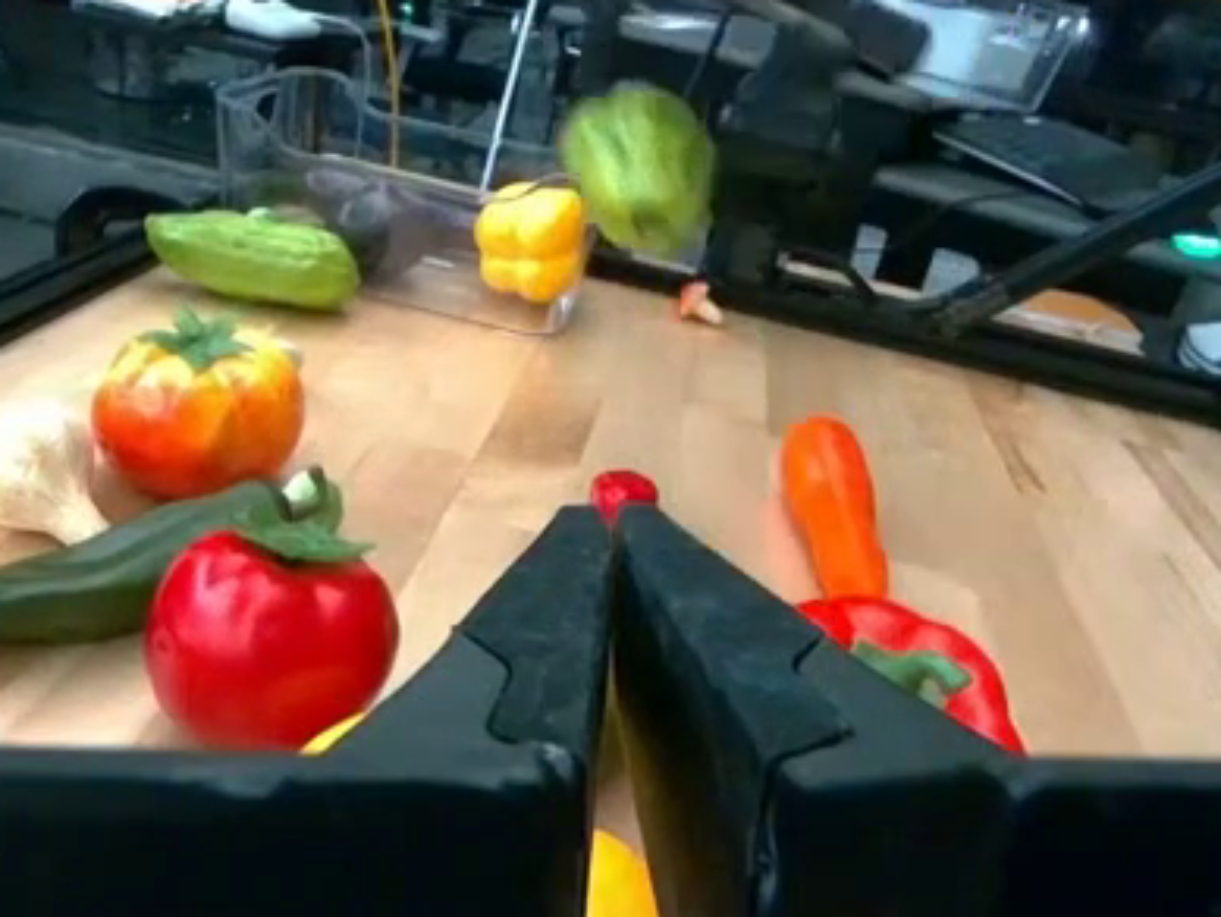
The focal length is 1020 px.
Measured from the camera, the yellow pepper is 62 cm away.
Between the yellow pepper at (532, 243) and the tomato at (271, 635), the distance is 38 cm.
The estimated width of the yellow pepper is 7 cm.
